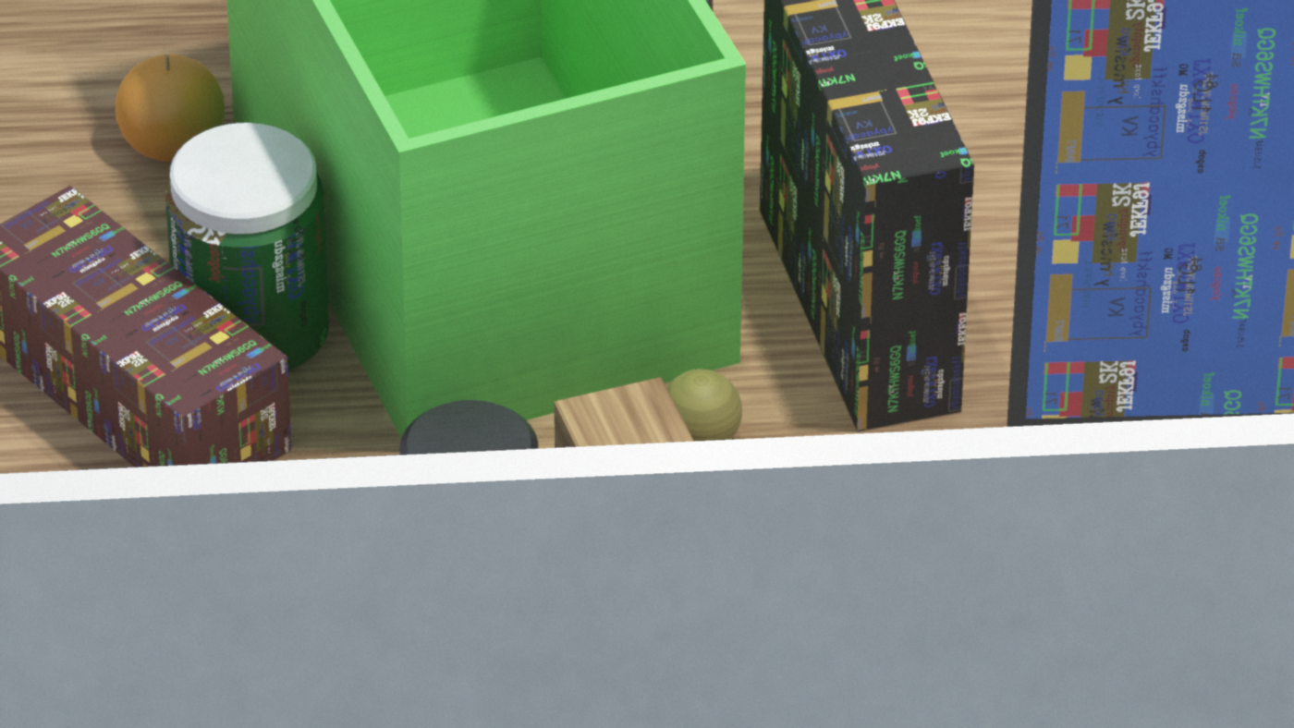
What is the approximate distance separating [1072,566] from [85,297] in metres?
0.720

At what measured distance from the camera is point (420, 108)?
3.612 meters

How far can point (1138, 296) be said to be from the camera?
3203mm

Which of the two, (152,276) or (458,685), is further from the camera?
(152,276)

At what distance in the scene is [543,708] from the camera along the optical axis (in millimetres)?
2937

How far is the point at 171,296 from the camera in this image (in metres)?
3.385

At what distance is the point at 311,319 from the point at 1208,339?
526mm

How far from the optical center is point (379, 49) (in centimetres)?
359.5

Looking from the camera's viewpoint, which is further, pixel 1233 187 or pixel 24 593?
pixel 1233 187

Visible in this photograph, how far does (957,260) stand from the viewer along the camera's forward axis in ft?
10.968

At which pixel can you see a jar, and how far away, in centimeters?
(253,232), 336.4 centimeters

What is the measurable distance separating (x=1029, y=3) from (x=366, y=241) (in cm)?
52.7

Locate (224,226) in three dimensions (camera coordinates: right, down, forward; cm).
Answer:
(-23.3, -7.6, 336.2)

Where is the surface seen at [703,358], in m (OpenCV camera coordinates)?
(0.032, -0.003, 3.439)

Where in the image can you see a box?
(868, 203)

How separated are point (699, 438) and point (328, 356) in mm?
230

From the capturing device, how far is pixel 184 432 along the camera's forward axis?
332.2 cm

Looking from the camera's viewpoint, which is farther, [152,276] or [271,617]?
[152,276]

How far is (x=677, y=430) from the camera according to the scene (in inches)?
129.60
